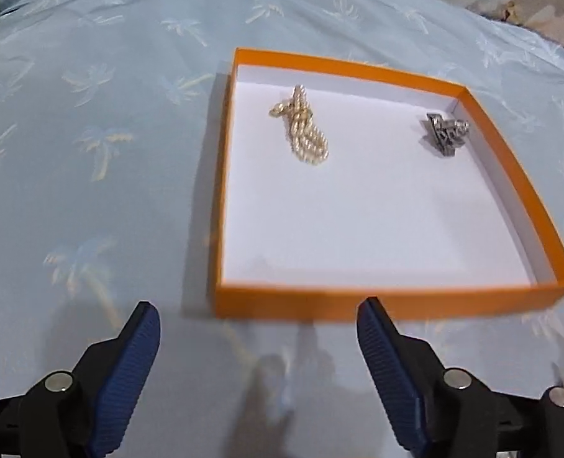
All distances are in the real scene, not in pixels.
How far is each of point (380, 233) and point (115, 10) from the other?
1.061 feet

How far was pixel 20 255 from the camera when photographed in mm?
162

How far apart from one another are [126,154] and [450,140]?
0.232 m

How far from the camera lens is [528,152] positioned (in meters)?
0.304

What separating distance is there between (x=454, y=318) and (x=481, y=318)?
0.064ft

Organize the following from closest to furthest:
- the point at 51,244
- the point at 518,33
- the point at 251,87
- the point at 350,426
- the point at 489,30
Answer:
the point at 350,426 < the point at 51,244 < the point at 251,87 < the point at 489,30 < the point at 518,33

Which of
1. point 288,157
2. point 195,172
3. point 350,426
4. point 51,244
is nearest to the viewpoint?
point 350,426

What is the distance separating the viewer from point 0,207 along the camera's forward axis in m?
0.176

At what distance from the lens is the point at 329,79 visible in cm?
28.9

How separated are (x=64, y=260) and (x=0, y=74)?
220 millimetres

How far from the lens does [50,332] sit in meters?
0.143

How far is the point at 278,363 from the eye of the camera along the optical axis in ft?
0.518

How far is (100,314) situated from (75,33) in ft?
0.887

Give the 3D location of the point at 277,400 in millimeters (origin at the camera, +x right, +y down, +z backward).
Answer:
(-1, 71, -147)

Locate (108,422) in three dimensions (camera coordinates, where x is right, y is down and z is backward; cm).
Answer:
(-3.6, 4.2, -6.7)

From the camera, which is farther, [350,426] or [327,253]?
[327,253]

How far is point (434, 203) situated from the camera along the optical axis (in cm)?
23.9

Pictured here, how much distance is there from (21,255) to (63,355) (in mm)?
62

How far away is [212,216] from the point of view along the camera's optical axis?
0.201 m

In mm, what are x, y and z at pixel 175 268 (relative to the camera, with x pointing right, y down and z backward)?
(-51, 19, -178)

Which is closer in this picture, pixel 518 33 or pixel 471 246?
pixel 471 246

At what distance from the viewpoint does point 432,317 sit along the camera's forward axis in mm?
179

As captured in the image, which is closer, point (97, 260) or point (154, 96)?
point (97, 260)
